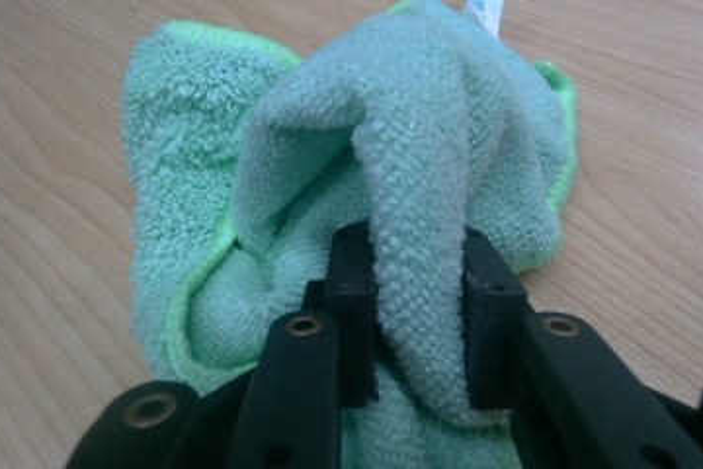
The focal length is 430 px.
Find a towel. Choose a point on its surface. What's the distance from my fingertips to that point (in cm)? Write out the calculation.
Where the fingertips would meet: at (403, 258), depth ~ 11.2 cm
Towel: at (403, 131), depth ~ 7.4 cm
Forward = object depth - fingertip depth = 7.4 - 11.2 = -3.8 cm
Right of the fingertips ~ -0.3 cm
Down from the fingertips ~ -2.4 cm
Straight-line distance = sqrt(forward**2 + right**2 + down**2) = sqrt((-3.8)**2 + (-0.3)**2 + (-2.4)**2) = 4.5 cm
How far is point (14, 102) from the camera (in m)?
0.197
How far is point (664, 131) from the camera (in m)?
0.142
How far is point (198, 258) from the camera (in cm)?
9.5
